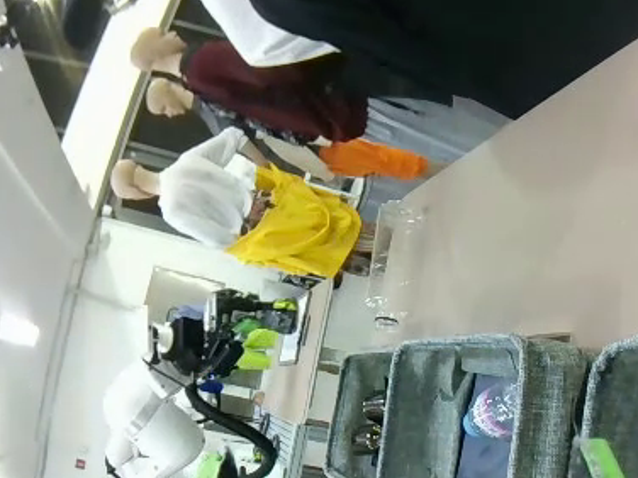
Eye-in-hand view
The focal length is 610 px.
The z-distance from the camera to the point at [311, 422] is 2.51 m.
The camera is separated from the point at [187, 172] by 2.55 m.
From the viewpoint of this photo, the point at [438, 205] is 1.04 m away.
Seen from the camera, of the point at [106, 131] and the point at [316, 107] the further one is the point at [106, 131].
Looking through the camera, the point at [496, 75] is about 0.78 m away.
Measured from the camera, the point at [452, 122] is 2.15 m away.
